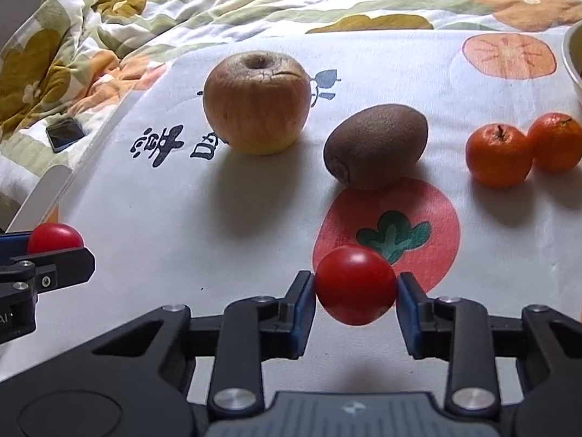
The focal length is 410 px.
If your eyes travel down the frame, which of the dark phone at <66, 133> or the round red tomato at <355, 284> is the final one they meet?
the round red tomato

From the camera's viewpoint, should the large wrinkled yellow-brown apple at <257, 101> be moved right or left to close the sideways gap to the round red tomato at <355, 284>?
right

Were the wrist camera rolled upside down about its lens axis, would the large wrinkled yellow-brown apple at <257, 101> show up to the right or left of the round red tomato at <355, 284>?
right

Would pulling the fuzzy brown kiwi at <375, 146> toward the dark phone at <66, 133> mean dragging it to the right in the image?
no

